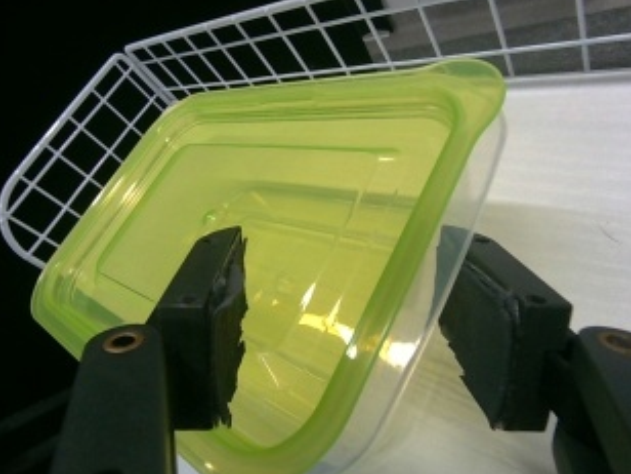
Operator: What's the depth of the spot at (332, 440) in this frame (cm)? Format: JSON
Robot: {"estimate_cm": 8.0}
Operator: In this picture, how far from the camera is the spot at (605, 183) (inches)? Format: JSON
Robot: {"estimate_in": 5.1}
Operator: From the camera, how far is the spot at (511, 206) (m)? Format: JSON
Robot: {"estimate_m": 0.141}
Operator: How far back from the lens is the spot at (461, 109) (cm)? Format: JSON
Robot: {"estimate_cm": 9.5}
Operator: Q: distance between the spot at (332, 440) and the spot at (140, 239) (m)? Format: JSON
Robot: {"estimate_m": 0.126}
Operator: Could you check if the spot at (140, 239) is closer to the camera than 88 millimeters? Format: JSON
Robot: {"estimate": false}
